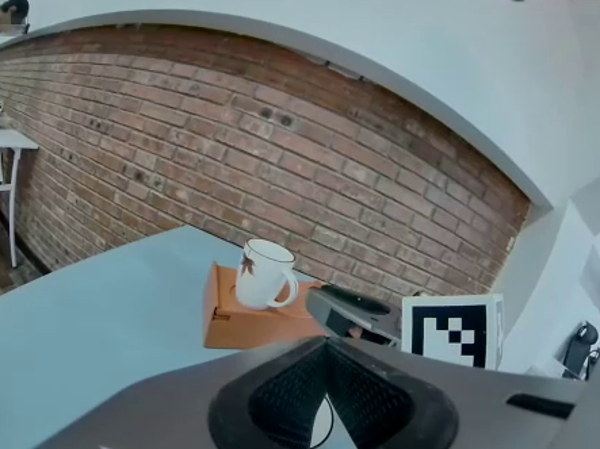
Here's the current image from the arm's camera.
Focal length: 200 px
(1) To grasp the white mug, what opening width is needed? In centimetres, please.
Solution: Approximately 7.8 cm
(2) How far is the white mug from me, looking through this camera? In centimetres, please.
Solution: Approximately 26.0 cm
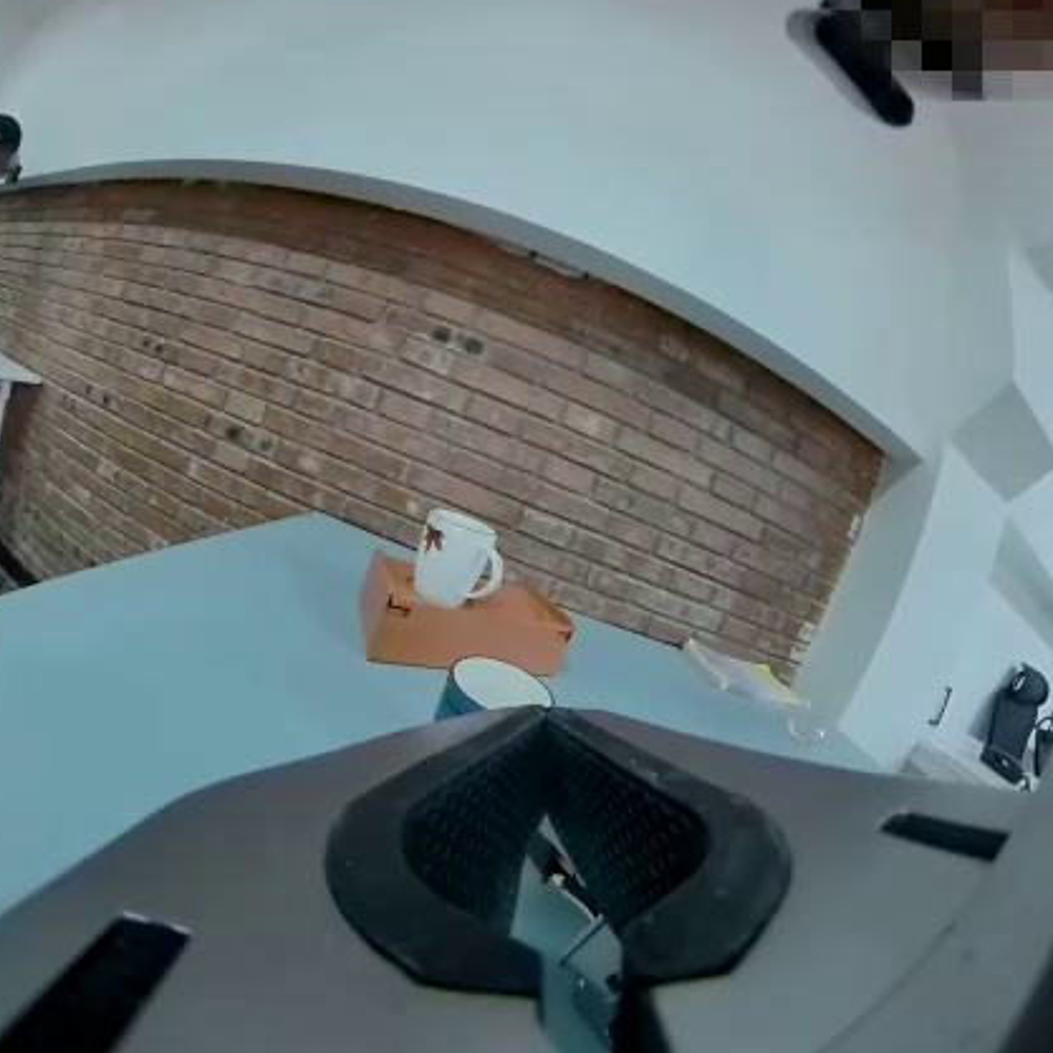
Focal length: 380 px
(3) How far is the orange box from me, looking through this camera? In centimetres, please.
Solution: Approximately 41.8 cm
